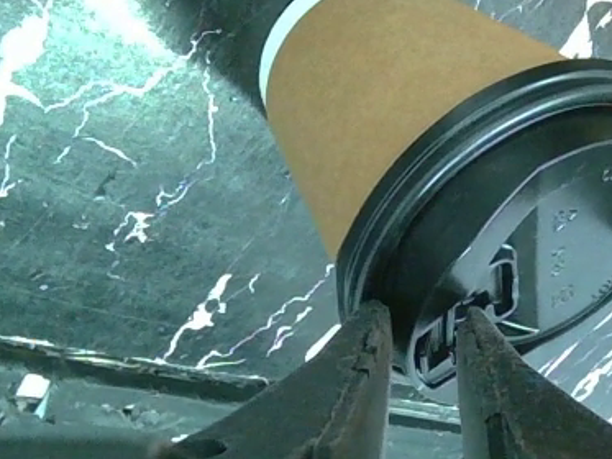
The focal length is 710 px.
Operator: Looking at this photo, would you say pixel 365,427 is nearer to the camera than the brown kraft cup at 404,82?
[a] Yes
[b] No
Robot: a
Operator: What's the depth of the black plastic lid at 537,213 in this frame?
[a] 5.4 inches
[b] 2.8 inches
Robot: a
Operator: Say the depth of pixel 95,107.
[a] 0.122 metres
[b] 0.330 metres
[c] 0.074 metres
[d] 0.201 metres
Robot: d
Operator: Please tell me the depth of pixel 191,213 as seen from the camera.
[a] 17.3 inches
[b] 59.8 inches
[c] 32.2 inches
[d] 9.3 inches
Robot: d
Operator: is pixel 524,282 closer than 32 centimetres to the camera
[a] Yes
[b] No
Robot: a
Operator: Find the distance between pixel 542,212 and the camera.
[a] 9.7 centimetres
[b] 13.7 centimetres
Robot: b
